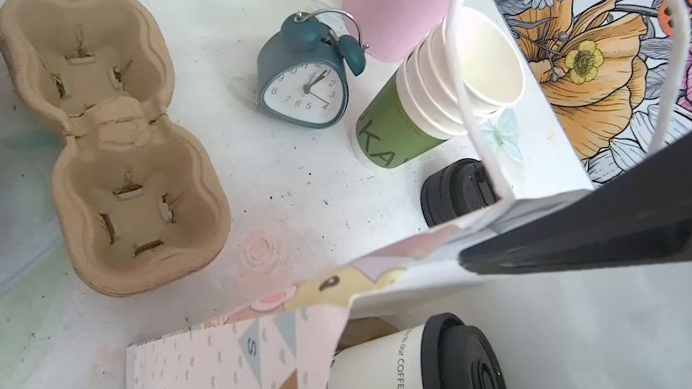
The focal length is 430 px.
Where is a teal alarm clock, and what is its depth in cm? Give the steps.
Pixel: (302, 77)
Endpoints: (265, 43), (346, 81)
Apparent size = √((346 − 265)² + (81 − 43)²) = 89 px
Real size ≈ 8.0 cm
Depth = focal length × real size / apparent size = 430 × 8.0 / 89 = 38.7 cm
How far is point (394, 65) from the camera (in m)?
0.548
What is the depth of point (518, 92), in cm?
35.4
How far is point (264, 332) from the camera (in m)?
0.102
